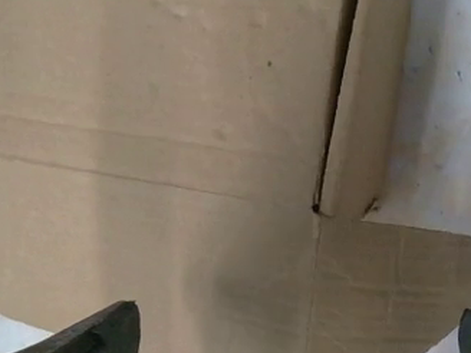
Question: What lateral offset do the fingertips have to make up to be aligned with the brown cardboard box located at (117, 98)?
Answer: 5.3 centimeters left.

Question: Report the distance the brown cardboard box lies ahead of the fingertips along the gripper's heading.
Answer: Roughly 6.1 centimeters.

